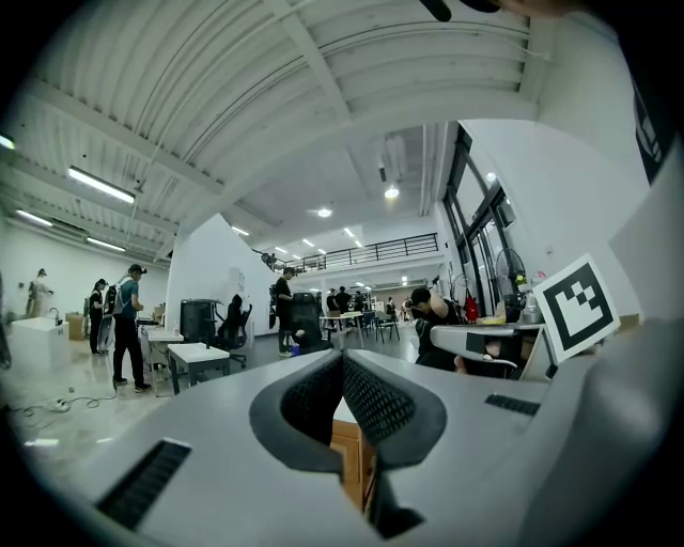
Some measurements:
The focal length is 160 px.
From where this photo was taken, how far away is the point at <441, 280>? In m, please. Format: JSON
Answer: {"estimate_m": 5.95}
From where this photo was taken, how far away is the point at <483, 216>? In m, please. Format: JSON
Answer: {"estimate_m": 2.91}
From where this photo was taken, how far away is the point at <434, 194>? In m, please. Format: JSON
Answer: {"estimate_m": 5.35}
